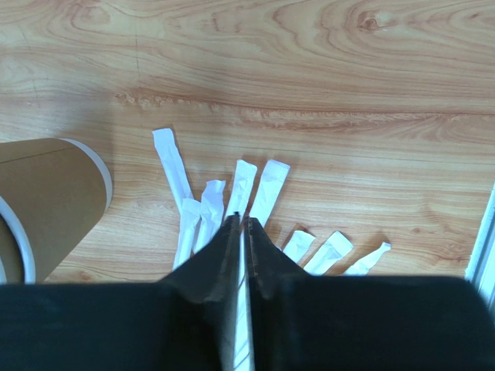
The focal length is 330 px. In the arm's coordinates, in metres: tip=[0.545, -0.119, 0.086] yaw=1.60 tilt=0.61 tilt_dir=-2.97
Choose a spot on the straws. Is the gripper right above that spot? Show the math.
Straws: pixel (261, 191)
Spot straight below the gripper: (253, 185)
Offset right in the image ≈ 0.005 m
Offset up in the image ≈ -0.004 m
Image right, in the arm's axes = (cos(yaw), sin(yaw)) = (cos(1.60), sin(1.60)) = (-0.029, 1.000)
Image up, in the arm's axes = (-sin(yaw), cos(yaw)) = (-1.000, -0.029)
Move = offset right × image right + offset up × image up = 0.005 × (-0.029, 1.000) + (-0.004) × (-1.000, -0.029) = (0.004, 0.005) m
Goal = tip + move = (0.545, -0.119) + (0.004, 0.005) = (0.549, -0.114) m
Distance to move = √(0.004² + 0.005²) = 0.006 m
Lined up (within 0.02 m)? 0.006 < 0.02, so yes
